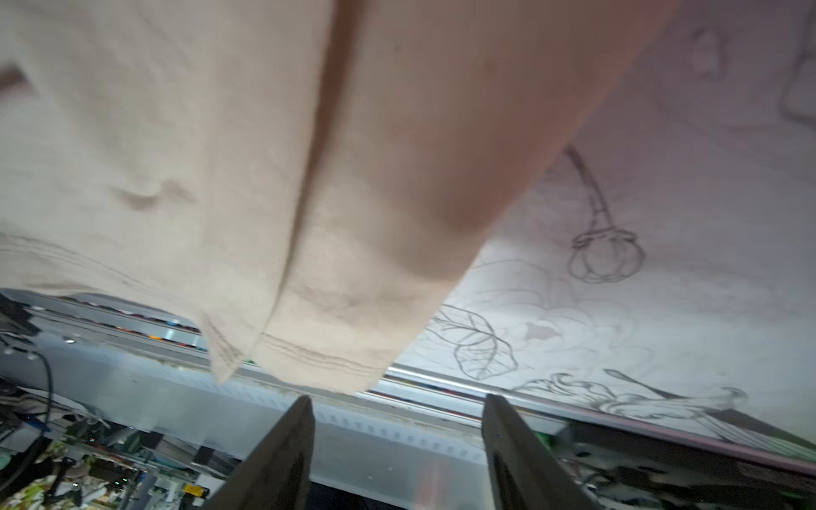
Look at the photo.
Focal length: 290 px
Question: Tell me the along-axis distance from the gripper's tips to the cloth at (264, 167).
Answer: 1.6 cm

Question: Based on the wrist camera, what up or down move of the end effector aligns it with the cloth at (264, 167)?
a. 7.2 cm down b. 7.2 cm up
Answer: b.

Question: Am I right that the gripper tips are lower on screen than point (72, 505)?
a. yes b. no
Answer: b.

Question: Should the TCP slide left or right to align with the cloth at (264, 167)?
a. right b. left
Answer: b.

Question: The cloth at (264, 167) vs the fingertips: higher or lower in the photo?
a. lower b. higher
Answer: b.

